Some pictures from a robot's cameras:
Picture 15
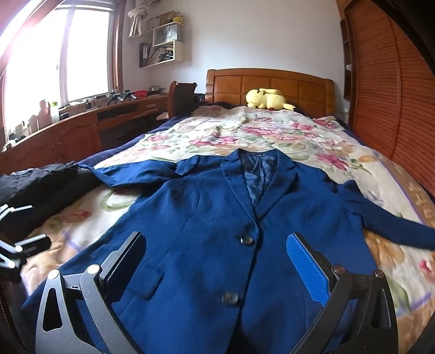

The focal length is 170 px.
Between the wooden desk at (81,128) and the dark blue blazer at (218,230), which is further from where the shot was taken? the wooden desk
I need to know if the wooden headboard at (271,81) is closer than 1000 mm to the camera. no
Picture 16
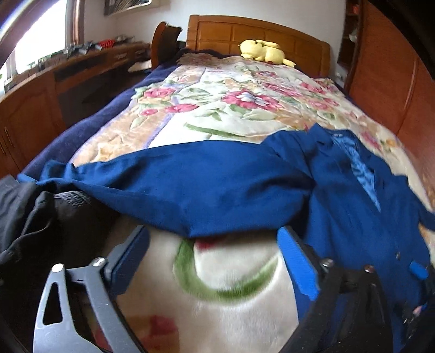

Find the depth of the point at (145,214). around 158 mm
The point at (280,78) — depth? around 871 mm
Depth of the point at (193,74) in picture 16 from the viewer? around 696 mm
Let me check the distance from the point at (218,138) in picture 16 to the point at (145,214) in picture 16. around 189 mm
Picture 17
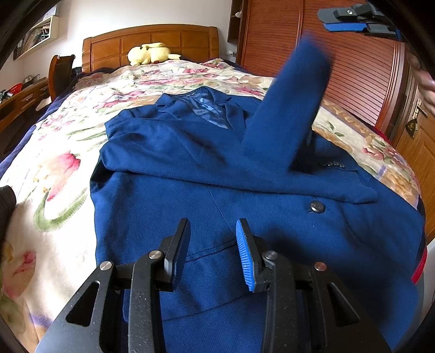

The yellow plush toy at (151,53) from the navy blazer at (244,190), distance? around 1482 mm
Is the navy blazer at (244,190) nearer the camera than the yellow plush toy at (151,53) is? yes
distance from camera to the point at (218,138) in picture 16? around 290 mm
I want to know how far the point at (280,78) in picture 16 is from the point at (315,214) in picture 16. around 1045 mm
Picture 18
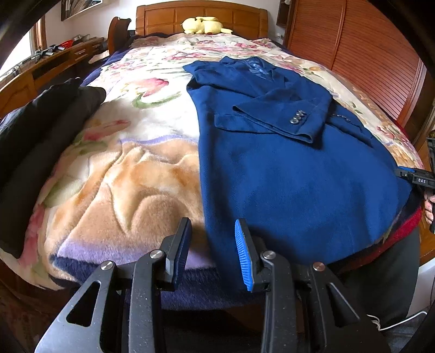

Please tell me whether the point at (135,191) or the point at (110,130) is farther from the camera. the point at (110,130)
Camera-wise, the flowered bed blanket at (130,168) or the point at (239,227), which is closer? the point at (239,227)
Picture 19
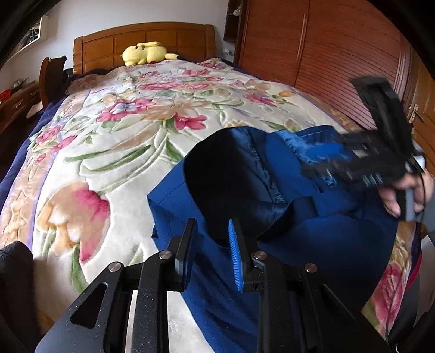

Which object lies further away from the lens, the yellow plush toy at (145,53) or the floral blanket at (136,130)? the yellow plush toy
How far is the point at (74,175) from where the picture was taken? around 233 mm
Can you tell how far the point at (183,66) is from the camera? around 1035 mm
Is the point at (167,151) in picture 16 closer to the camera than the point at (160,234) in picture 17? no
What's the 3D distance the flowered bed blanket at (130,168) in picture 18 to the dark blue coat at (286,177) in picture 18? around 152 mm
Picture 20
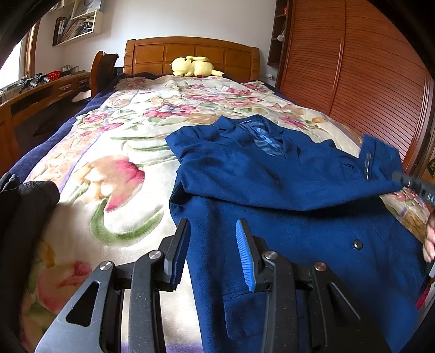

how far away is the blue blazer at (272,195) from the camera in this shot around 228 mm
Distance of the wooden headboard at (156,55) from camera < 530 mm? no
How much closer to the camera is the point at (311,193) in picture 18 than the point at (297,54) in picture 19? 621 mm
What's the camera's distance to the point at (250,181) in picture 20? around 243 mm
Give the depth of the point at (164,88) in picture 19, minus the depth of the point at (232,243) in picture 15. 412 mm
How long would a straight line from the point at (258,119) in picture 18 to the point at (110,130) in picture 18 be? around 227 mm
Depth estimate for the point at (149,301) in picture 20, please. around 46 mm
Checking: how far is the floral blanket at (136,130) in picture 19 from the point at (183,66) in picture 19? around 1017 mm
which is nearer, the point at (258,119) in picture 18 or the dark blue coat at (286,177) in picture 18 the dark blue coat at (286,177) in picture 18
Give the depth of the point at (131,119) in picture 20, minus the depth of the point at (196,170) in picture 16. 283 mm
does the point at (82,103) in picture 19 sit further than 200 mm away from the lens yes
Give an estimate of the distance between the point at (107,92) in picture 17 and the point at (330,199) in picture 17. around 868 mm
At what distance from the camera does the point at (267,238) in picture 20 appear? around 184 mm
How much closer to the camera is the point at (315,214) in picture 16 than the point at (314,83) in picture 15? 1118 mm
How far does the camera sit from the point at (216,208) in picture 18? around 131 mm
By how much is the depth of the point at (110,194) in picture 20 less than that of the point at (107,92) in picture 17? 352 mm
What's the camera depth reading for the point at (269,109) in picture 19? around 549 mm
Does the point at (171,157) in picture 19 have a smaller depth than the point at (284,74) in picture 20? yes
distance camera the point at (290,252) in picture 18 around 114 mm
